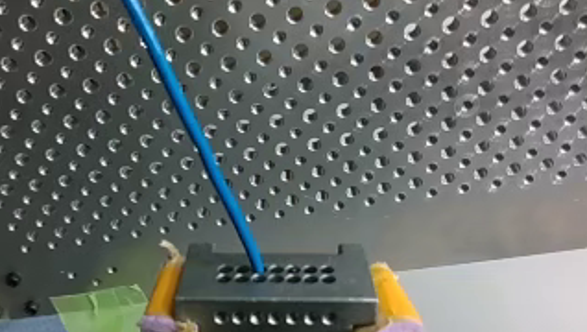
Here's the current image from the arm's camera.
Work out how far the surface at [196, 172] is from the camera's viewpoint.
It's about 35.1 cm away.
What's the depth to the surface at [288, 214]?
About 37.3 cm.
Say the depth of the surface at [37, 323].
Maybe 48.8 cm.
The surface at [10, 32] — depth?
Maybe 29.8 cm.
